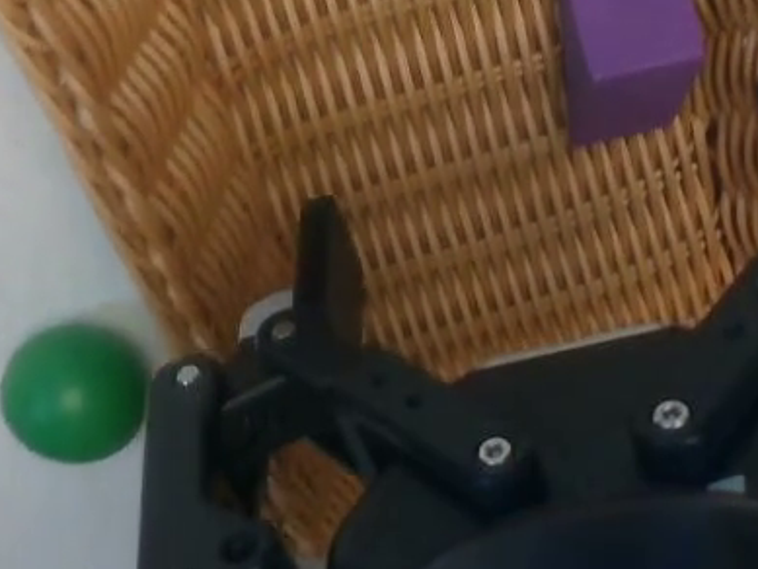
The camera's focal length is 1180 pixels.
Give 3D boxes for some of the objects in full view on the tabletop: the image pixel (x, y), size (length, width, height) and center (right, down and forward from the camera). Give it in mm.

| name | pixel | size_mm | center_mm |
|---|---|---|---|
| green ball | [76, 392] | [41, 32, 41] | [-93, 29, 366] |

